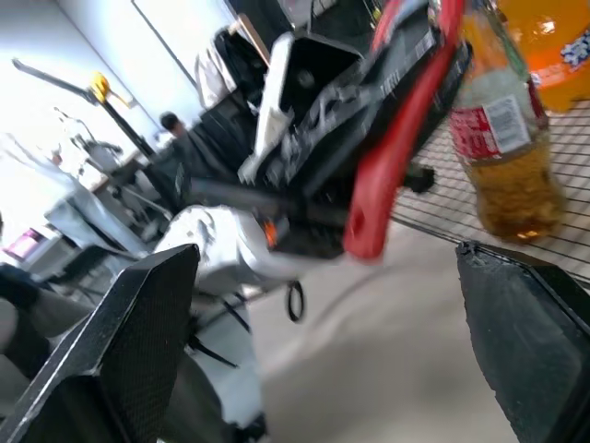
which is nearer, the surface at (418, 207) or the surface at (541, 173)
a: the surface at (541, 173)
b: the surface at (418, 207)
a: the surface at (541, 173)
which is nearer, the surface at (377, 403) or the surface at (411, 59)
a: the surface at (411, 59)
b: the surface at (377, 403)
a: the surface at (411, 59)
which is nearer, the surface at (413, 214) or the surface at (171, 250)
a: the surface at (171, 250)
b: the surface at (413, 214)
a: the surface at (171, 250)
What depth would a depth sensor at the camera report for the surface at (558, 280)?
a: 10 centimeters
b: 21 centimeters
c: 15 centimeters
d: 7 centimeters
d: 7 centimeters
